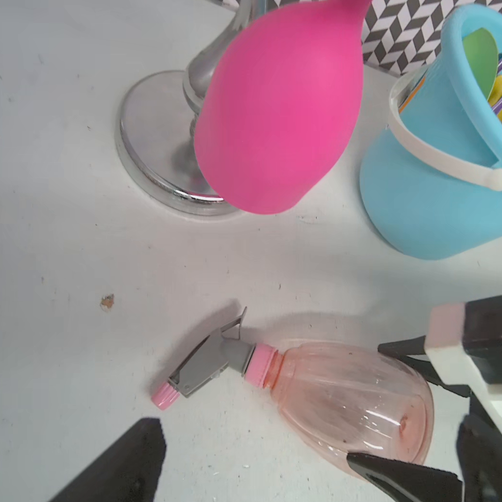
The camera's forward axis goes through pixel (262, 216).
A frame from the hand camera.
Please provide the x, y, z coordinates, in centimeters, of the pinkish spray bottle in a frame centered at the closed fingertips of the gripper and aligned with the camera (x right, y up, z backward).
Answer:
[5.2, -6.5, -14.6]
